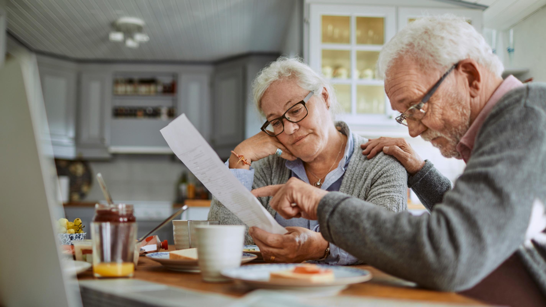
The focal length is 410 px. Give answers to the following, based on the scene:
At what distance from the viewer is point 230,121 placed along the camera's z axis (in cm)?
448

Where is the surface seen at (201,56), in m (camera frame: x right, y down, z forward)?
(-0.80, -1.08, 4.55)

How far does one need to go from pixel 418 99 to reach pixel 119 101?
4418mm

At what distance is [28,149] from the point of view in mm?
540

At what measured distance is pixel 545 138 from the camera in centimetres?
64

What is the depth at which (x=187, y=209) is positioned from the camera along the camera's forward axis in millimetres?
3471

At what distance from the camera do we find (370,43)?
3.14 meters

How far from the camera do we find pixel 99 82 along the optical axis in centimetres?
471

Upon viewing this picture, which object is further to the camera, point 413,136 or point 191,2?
point 191,2

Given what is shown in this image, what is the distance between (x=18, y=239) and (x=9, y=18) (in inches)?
147

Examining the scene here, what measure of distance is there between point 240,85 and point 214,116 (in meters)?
0.53

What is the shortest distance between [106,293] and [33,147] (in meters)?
0.23

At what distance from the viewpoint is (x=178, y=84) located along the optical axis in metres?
4.75

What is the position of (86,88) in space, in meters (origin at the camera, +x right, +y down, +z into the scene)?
(-2.14, -0.74, 4.68)

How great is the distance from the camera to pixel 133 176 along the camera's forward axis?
16.5 ft

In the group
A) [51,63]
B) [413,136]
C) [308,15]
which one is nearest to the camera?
[413,136]

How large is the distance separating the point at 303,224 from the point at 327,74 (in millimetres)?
1891

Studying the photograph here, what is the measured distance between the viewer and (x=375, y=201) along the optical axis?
1139 mm

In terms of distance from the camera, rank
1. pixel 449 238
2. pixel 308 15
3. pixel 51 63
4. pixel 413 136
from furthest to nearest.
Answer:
pixel 51 63
pixel 308 15
pixel 413 136
pixel 449 238

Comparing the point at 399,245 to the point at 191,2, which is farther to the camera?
the point at 191,2

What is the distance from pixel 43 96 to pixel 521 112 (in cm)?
469

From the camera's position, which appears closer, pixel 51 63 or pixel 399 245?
pixel 399 245

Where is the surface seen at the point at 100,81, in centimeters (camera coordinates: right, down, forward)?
(-199, -83, 471)
